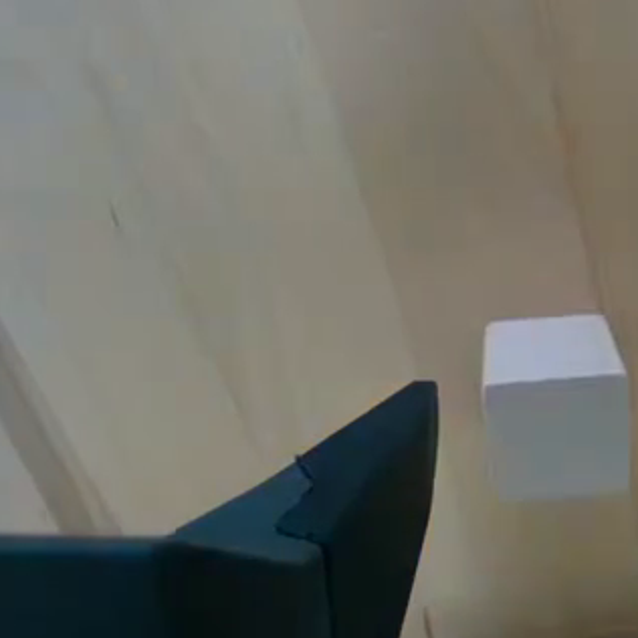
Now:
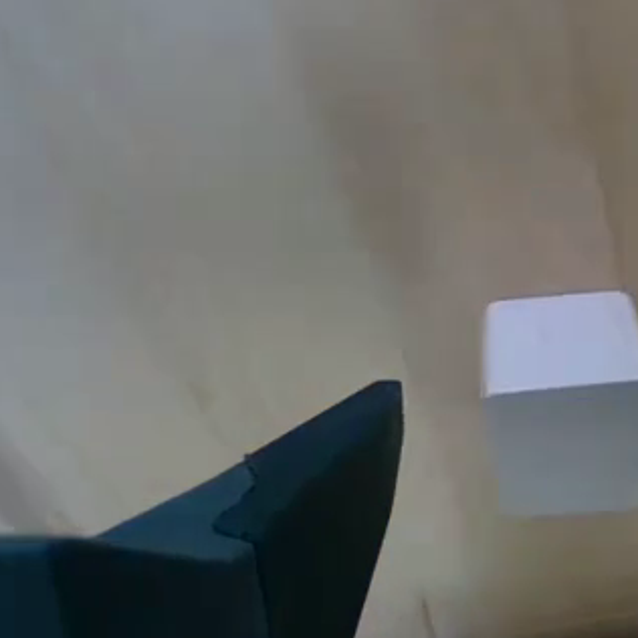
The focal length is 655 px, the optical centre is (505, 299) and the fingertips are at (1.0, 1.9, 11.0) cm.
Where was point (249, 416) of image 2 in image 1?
[280, 424]
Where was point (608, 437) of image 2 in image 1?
[587, 423]
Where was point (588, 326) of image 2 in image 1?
[569, 335]
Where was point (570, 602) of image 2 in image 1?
[564, 614]
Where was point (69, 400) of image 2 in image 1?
[129, 408]
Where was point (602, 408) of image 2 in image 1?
[581, 397]
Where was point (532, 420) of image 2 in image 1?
[521, 415]
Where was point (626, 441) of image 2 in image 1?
[602, 427]
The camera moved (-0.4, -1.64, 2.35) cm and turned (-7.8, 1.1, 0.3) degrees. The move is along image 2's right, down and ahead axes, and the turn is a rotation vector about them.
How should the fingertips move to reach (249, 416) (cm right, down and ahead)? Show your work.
Same point in image 1: (280, 424)
Lens distortion: small
With the camera's turn undone = (280, 424) rotated by (7.8, -1.1, -0.3) degrees = (270, 335)
Shift in y = 335 − 416 = -81 px
Pixels from centre = 335 − 299 = 36 px
Depth = (focal length × move down − pixels from centre × move ahead) ÷ shift = (655 × (-1.64) − 36 × 2.35) ÷ (-81) = (-1074.2 − 84.6) ÷ (-81) = -1158.8 ÷ (-81) = 14.3 cm
Right of the camera = (x − centre x) × depth ÷ focal length = (249 − 505) × 14.3 ÷ 655 = -5.6 cm
Down from the camera = (y − centre y) × depth ÷ focal length = (416 − 299) × 14.3 ÷ 655 = 2.6 cm
Offset = (right, down, depth) − fingertips = (-5.6, 2.6, 14.3) − (1.0, 1.9, 11.0) = (-6.6, 0.7, 3.3) cm
Is that point where the fingertips would close? no
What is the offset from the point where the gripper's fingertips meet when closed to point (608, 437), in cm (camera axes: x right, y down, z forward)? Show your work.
Same point in image 1: (587, 423)
Lens distortion: small
With the camera's turn undone = (587, 423) rotated by (7.8, -1.1, -0.3) degrees = (573, 332)
Shift in y = 332 − 437 = -105 px
Pixels from centre = 332 − 299 = 33 px
Depth = (focal length × move down − pixels from centre × move ahead) ÷ shift = (655 × (-1.64) − 33 × 2.35) ÷ (-105) = (-1074.2 − 77.55) ÷ (-105) = -1151.75 ÷ (-105) = 11.0 cm
Right of the camera = (x − centre x) × depth ÷ focal length = (608 − 505) × 11.0 ÷ 655 = 1.7 cm
Down from the camera = (y − centre y) × depth ÷ focal length = (437 − 299) × 11.0 ÷ 655 = 2.3 cm
Offset = (right, down, depth) − fingertips = (1.7, 2.3, 11.0) − (1.0, 1.9, 11.0) = (0.7, 0.4, 0.0) cm
Is that point where the fingertips would close? yes
